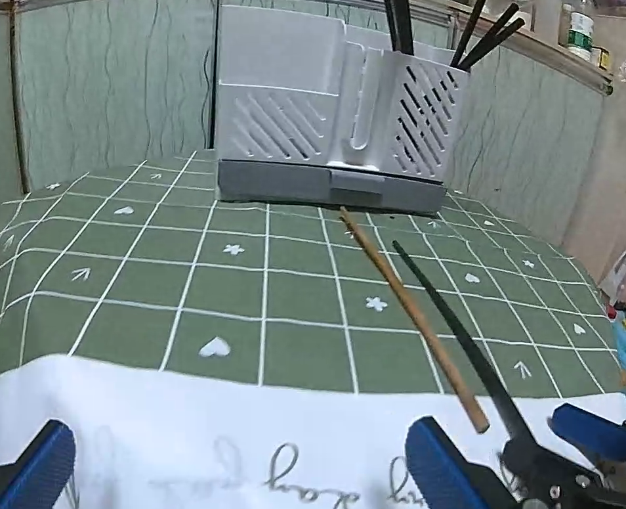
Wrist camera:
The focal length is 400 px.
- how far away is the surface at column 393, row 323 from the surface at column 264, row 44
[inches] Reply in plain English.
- That's roughly 10.1in.
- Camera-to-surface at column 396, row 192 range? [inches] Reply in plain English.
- It's roughly 15.6in from the lens.
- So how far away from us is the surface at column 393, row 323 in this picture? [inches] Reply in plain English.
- The surface at column 393, row 323 sits about 9.7in away.
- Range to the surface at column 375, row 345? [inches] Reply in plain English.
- About 8.8in from the camera.
